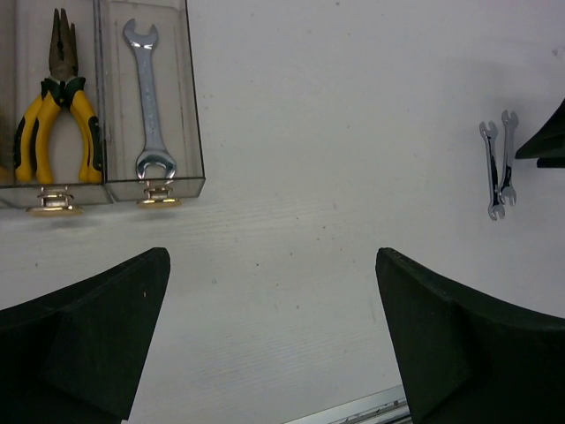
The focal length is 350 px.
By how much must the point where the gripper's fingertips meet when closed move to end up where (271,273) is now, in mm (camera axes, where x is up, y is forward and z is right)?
(-42, 208, -8)

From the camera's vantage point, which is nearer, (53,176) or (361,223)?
(53,176)

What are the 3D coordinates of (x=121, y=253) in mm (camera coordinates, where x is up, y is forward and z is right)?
(-34, 317, -151)

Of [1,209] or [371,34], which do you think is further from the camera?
[371,34]

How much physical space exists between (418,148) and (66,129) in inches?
15.92

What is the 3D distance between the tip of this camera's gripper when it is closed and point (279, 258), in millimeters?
216

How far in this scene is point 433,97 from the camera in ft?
1.577

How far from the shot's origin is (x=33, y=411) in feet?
0.240

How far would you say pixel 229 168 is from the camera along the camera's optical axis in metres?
0.366

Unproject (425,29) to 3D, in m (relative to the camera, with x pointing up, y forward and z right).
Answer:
(0.277, 0.504, 0.207)

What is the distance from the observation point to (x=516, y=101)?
1.760ft

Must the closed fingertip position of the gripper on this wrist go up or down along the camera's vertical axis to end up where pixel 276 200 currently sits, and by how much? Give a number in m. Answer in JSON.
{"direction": "up", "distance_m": 0.035}

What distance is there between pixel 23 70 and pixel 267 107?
238mm

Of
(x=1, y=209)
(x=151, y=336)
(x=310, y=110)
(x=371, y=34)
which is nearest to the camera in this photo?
(x=151, y=336)

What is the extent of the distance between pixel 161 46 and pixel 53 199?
0.201 metres

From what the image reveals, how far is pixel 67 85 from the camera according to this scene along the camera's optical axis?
0.996 ft

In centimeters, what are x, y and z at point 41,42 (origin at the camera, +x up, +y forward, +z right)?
(16.8, 33.0, -23.5)

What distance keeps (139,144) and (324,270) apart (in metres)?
0.232

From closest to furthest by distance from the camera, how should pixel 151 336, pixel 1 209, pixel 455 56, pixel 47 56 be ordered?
pixel 151 336, pixel 1 209, pixel 47 56, pixel 455 56

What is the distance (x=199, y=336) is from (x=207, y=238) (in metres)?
0.093

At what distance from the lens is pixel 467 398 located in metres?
0.077

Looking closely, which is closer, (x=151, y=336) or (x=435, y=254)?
(x=151, y=336)

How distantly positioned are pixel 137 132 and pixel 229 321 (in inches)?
8.23

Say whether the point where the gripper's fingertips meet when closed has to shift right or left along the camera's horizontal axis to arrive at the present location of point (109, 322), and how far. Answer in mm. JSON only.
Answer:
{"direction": "left", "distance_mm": 45}

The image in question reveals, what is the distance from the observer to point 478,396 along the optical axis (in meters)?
0.073

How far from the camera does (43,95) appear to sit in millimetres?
306

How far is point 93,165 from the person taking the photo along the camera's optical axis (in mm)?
301
